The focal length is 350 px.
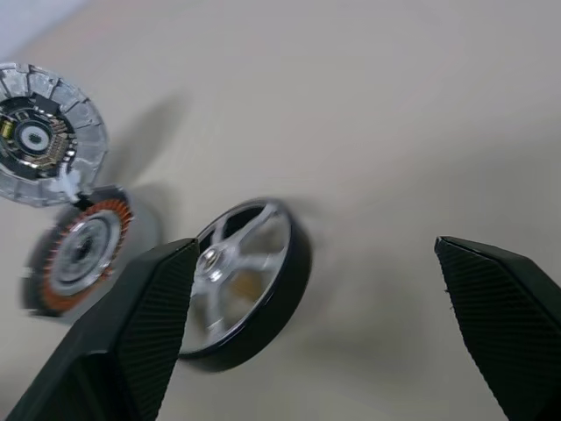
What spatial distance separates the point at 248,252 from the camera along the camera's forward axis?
0.531ft

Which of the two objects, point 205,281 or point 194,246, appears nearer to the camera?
point 194,246

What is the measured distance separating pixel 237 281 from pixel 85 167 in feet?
0.516

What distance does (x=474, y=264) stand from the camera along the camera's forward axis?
8.3 cm

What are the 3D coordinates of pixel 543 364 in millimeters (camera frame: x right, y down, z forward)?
(47, 28, 61)

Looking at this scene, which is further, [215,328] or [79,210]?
[79,210]

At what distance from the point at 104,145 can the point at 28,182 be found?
56 mm

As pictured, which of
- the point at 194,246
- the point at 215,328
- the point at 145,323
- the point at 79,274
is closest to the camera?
the point at 145,323

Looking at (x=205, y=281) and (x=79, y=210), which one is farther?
(x=79, y=210)

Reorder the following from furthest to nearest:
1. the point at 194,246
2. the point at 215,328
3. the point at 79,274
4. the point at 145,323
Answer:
the point at 79,274 > the point at 215,328 > the point at 194,246 > the point at 145,323

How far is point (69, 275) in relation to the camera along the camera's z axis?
21.1cm

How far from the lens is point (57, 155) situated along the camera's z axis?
9.00 inches

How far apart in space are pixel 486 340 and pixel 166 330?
7.2 cm

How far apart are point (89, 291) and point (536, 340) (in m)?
0.205

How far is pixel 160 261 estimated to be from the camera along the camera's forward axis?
76 mm

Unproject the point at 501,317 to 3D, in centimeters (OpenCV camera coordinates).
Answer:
(4.7, 2.3, 7.3)

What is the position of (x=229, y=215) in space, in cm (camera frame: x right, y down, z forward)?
(-2.6, 0.2, 17.0)

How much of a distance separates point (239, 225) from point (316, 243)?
3.9cm

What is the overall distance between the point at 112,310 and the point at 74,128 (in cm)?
20.9

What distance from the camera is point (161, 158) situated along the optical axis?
0.271 metres

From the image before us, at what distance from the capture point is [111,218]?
0.222 meters

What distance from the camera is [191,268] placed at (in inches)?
3.74

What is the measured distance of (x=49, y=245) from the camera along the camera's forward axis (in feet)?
0.766
